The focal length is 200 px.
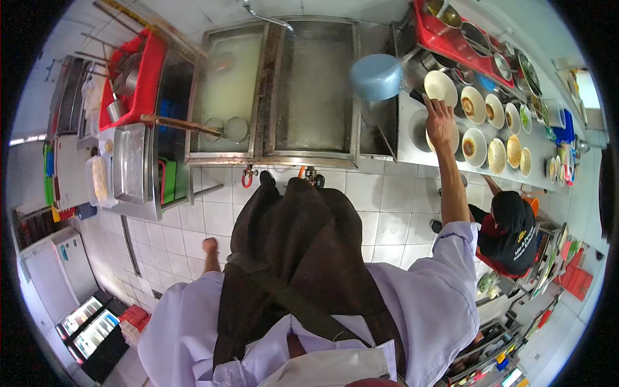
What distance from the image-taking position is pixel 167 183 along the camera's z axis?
845 millimetres

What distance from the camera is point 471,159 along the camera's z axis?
1.983 ft

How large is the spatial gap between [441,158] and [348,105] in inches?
16.04

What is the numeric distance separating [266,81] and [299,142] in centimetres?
26.8

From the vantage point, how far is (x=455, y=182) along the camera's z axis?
0.41 metres

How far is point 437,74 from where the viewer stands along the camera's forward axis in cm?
51.9

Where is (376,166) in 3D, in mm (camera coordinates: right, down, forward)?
(489, -199, 1421)

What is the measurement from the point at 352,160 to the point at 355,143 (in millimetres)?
61

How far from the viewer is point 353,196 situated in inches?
57.63

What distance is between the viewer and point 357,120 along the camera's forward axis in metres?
0.63

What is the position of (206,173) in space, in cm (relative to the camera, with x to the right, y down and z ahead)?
(-85.2, -15.7, 144.5)

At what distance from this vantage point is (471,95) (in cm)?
54.7

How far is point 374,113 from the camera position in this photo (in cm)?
69.8

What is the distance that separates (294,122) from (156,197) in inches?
26.91

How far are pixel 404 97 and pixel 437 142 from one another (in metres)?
0.25

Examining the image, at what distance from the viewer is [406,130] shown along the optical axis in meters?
0.62

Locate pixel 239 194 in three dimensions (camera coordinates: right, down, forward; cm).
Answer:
(-58.7, 1.2, 155.1)

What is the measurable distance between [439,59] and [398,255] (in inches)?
60.36
